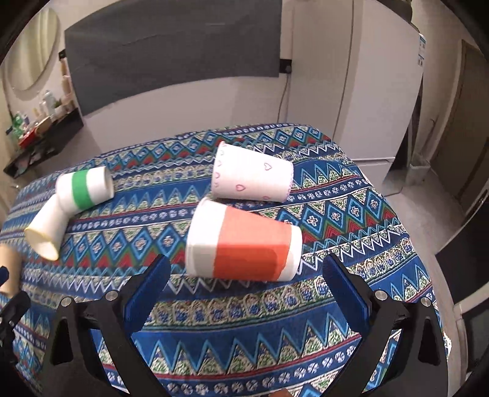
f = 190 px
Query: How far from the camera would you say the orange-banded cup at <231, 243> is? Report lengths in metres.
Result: Looking through the camera, the orange-banded cup at <231, 243> is about 0.141 m away.
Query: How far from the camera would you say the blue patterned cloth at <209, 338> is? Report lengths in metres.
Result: Looking through the camera, the blue patterned cloth at <209, 338> is about 0.137 m away.
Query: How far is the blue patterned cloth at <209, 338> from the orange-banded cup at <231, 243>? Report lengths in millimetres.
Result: The straight-line distance between the blue patterned cloth at <209, 338> and the orange-banded cup at <231, 243> is 96 mm.
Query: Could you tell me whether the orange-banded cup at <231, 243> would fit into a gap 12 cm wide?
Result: Yep
